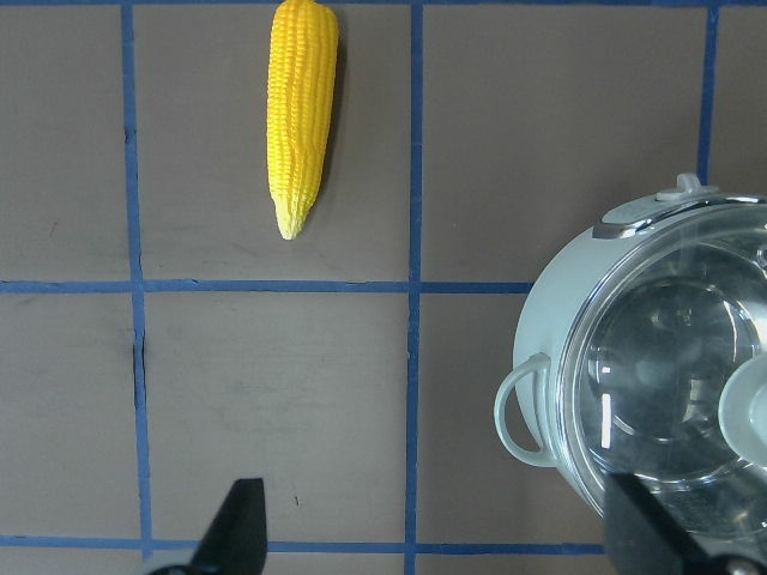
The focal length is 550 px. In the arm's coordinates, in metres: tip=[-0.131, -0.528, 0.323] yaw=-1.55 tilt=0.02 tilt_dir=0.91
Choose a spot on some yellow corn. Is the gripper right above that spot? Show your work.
Yellow corn: pixel (305, 26)
Spot straight below the gripper: (408, 322)
Error right in the picture ≈ -0.076 m
Error up in the picture ≈ 0.231 m
Picture right, in the arm's axes = (cos(yaw), sin(yaw)) = (cos(-1.55), sin(-1.55)) = (0.021, -1.000)
Picture up, in the arm's axes = (-sin(yaw), cos(yaw)) = (1.000, 0.021)
Move = error right × picture right + error up × picture up = -0.076 × (0.021, -1.000) + 0.231 × (1.000, 0.021) = (0.229, 0.081) m
New position = tip + move = (-0.131, -0.528) + (0.229, 0.081) = (0.098, -0.447) m
Length of the move = √(0.229² + 0.081²) = 0.243 m
Lined up (within 0.02 m)? 0.243 ≥ 0.02, so no
